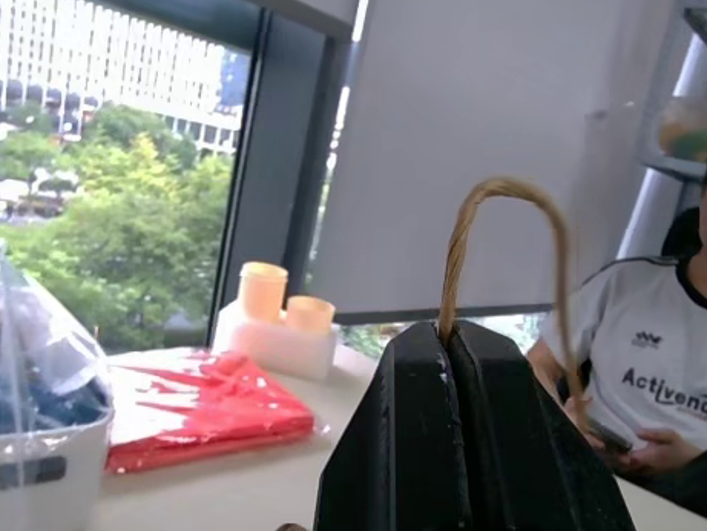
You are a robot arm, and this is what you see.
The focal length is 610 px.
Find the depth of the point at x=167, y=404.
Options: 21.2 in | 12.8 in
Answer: 21.2 in
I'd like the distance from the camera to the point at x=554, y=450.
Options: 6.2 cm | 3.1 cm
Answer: 6.2 cm
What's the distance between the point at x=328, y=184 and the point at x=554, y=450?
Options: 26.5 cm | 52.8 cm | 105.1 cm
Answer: 105.1 cm
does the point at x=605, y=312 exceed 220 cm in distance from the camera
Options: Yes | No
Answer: No
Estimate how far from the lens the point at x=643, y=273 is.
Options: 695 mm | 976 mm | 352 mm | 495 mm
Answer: 976 mm
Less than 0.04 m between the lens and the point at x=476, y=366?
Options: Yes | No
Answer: No
